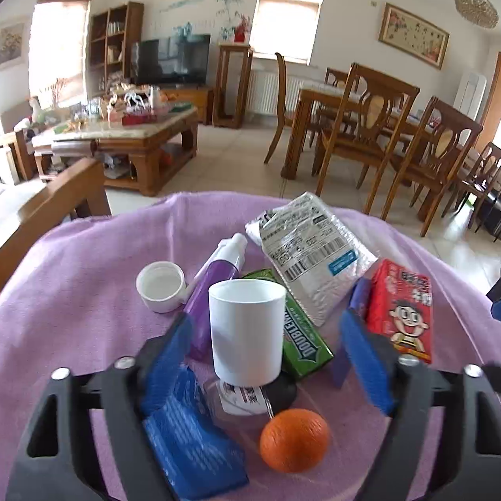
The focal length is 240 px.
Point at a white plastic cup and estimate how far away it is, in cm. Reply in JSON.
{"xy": [245, 309], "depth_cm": 10.0}
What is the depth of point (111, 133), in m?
1.180
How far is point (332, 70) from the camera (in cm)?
235.1
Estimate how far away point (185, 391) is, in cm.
10.8
